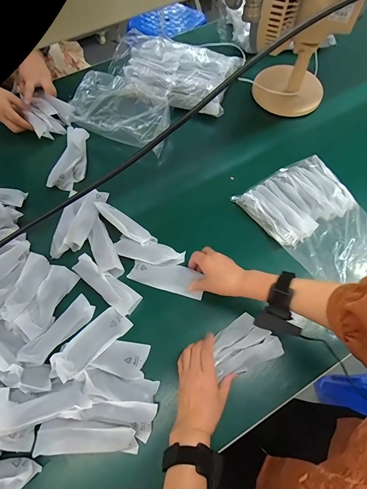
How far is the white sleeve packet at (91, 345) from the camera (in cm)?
49.6
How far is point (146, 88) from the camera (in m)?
0.705
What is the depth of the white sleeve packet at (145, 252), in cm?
57.3
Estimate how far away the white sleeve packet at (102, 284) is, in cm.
55.4
